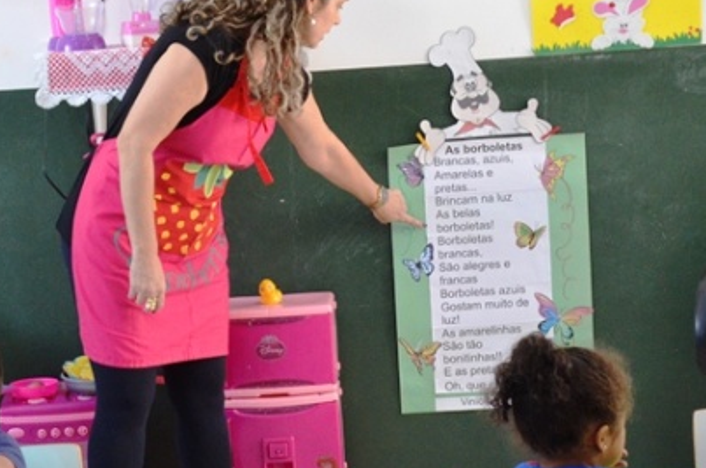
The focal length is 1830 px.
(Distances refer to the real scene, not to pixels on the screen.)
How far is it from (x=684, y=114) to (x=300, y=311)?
1.20 m

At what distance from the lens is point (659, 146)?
5.12 m

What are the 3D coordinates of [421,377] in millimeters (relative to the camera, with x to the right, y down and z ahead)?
(193, 408, 5203)

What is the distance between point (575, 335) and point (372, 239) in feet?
2.09

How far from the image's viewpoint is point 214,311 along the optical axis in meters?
4.58

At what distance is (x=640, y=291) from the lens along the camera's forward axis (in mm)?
5186

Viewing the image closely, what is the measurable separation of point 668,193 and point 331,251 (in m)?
0.94

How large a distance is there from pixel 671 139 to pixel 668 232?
10.2 inches

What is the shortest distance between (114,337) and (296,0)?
0.93m

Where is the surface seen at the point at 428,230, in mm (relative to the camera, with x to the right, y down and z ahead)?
(209, -9, 5138)

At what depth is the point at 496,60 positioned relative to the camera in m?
5.06

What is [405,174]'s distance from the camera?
511 cm

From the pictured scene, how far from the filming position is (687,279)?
5185mm

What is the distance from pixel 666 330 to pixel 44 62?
6.20 ft

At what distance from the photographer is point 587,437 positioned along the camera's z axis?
282 cm

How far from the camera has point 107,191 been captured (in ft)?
14.4

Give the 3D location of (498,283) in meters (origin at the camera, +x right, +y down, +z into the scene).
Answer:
(0.41, 0.14, 5.16)

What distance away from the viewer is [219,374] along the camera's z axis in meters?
4.59
